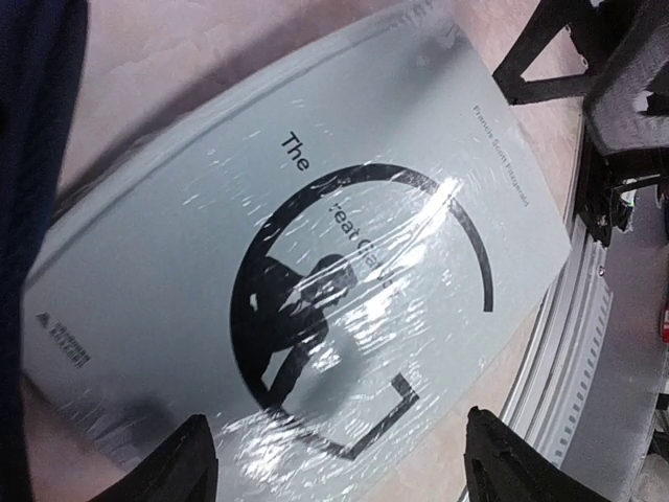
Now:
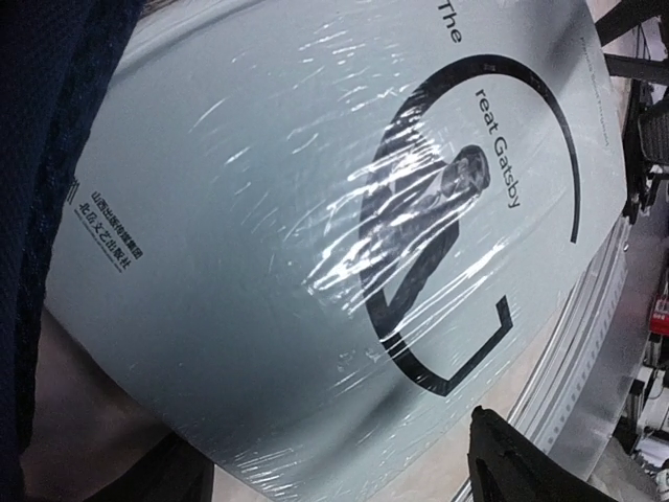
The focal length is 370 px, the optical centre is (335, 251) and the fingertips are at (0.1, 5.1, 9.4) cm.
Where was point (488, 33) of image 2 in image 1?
[339, 150]
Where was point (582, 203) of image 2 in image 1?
[495, 271]
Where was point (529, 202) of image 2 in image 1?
[413, 287]
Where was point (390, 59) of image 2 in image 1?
[239, 204]
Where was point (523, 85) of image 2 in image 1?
[388, 184]
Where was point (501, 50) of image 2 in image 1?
[355, 160]
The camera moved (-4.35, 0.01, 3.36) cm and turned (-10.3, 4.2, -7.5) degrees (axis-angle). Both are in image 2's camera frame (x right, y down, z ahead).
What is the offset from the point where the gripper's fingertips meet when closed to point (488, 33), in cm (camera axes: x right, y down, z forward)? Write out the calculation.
In image 1: (339, 150)
Lens distortion: too large to triangulate
Estimated depth ≈ 8.7 cm
Right of the camera ≈ 4.4 cm
Down from the camera ≈ -6.2 cm
From the fingertips = (right, down, depth) - fingertips = (4.4, -6.2, 8.7) - (0.1, 5.1, 9.4) = (4.3, -11.3, -0.7) cm
Between the fingers? no
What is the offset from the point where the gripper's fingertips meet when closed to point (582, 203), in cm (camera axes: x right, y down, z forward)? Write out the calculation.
In image 1: (495, 271)
Lens distortion: too large to triangulate
Estimated depth ≈ 13.1 cm
Right of the camera ≈ 10.4 cm
Down from the camera ≈ -2.0 cm
From the fingertips = (right, down, depth) - fingertips = (10.4, -2.0, 13.1) - (0.1, 5.1, 9.4) = (10.3, -7.1, 3.7) cm
Between the fingers? no
